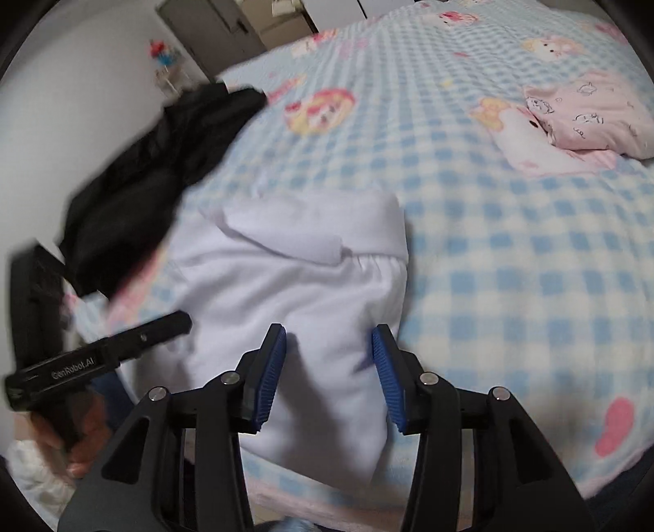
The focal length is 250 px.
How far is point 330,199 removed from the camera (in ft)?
0.50

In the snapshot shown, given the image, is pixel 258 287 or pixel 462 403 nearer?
pixel 462 403

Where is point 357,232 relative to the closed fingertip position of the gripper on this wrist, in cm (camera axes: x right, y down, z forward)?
(1.6, -5.5, 0.5)

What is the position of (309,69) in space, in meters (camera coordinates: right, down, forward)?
(-0.045, -0.558, 0.553)

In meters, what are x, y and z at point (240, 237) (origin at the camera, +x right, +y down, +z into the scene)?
(-0.055, -0.018, 0.155)

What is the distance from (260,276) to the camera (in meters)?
0.14

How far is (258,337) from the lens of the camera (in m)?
0.13

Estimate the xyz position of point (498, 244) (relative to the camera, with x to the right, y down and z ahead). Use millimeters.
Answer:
(104, -13, 124)

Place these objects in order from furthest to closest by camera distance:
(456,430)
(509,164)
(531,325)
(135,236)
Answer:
(135,236)
(509,164)
(531,325)
(456,430)

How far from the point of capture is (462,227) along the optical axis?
14.1cm

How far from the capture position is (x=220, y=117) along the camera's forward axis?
1.399ft

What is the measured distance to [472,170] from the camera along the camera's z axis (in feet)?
0.52

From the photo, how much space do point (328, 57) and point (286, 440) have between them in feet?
2.05

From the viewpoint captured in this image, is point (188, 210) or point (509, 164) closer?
point (509, 164)

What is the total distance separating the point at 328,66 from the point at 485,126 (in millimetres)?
354

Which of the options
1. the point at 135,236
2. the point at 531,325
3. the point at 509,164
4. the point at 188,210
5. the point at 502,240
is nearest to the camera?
the point at 531,325

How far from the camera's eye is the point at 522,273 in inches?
4.30

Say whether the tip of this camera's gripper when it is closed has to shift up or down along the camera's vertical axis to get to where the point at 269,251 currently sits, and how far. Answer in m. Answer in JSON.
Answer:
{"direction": "up", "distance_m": 0.045}

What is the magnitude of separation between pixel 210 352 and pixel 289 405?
0.07 m

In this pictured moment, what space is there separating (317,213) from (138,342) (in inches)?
5.82

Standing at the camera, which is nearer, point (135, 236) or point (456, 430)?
point (456, 430)

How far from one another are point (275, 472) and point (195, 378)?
83mm

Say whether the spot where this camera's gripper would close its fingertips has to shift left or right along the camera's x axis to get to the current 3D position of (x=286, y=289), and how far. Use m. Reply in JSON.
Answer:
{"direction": "left", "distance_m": 0.023}

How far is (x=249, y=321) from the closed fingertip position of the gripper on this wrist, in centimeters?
4.7

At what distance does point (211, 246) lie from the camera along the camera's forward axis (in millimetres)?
160

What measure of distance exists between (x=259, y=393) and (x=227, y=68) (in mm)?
3212

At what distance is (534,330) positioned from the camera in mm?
92
